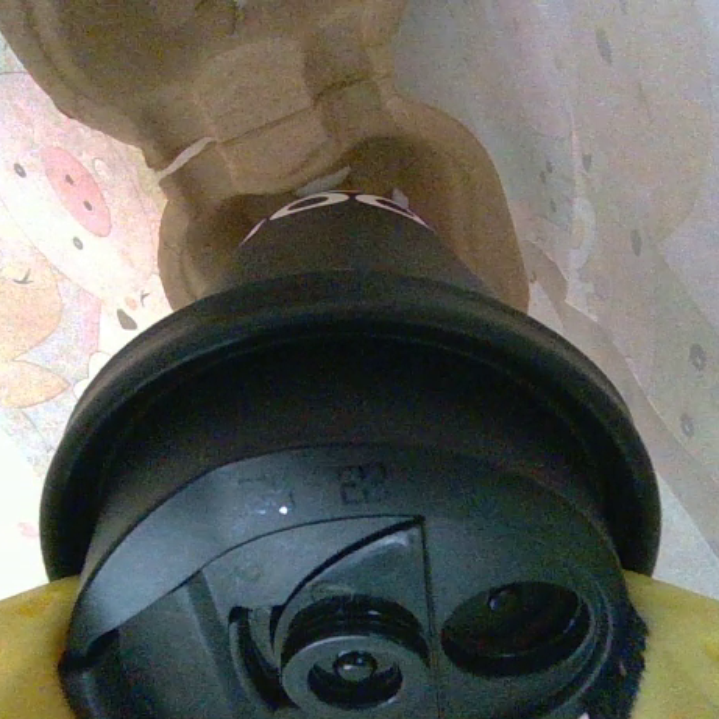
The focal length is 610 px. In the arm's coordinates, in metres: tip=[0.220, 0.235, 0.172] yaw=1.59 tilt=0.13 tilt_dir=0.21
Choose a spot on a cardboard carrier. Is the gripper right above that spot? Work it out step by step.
Cardboard carrier: at (237, 94)
Where the gripper would land: (347, 607)
Error right in the image ≈ -0.023 m
Error up in the image ≈ 0.056 m
Image right, in the arm's axes = (cos(yaw), sin(yaw)) = (cos(1.59), sin(1.59)) = (-0.019, 1.000)
Image up, in the arm's axes = (-sin(yaw), cos(yaw)) = (-1.000, -0.019)
Move = error right · image right + error up · image up = -0.023 · (-0.019, 1.000) + 0.056 · (-1.000, -0.019) = (-0.056, -0.024) m
Goal = tip + move = (0.220, 0.235) + (-0.056, -0.024) = (0.164, 0.211) m
Length of the move = √((-0.056)² + (-0.024)²) = 0.061 m
Lined up (within 0.02 m)? 0.061 ≥ 0.02, so no
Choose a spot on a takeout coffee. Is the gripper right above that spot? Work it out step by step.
Takeout coffee: at (345, 517)
Where the gripper would land: (347, 607)
Error right in the image ≈ 0.000 m
Error up in the image ≈ 0.035 m
Image right, in the arm's axes = (cos(yaw), sin(yaw)) = (cos(1.59), sin(1.59)) = (-0.019, 1.000)
Image up, in the arm's axes = (-sin(yaw), cos(yaw)) = (-1.000, -0.019)
Move = error right · image right + error up · image up = 0.000 · (-0.019, 1.000) + 0.035 · (-1.000, -0.019) = (-0.035, -0.001) m
Goal = tip + move = (0.220, 0.235) + (-0.035, -0.001) = (0.185, 0.234) m
Length of the move = √((-0.035)² + (-0.001)²) = 0.035 m
Lined up (within 0.02 m)? 0.035 ≥ 0.02, so no
